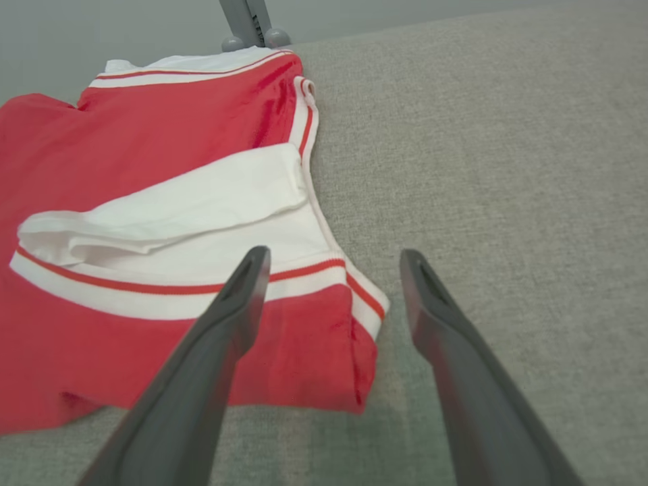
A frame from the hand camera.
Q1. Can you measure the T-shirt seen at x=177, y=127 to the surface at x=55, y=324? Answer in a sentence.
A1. In the real scene, the T-shirt seen at x=177, y=127 and the surface at x=55, y=324 are separated by 12.5 cm, point to point.

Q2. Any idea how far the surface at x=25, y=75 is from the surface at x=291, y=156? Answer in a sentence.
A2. The real-world distance between the surface at x=25, y=75 and the surface at x=291, y=156 is approximately 69.0 cm.

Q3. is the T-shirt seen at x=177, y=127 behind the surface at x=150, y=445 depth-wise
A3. Yes

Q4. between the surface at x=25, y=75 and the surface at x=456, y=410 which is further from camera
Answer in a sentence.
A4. Looking at the surface at x=25, y=75 and the surface at x=456, y=410, the one further back is the surface at x=25, y=75.

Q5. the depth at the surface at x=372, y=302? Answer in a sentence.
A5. In camera coordinates, the surface at x=372, y=302 has a depth of 13.0 cm.

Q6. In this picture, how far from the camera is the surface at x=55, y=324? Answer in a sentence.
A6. The depth of the surface at x=55, y=324 is 14.5 cm.

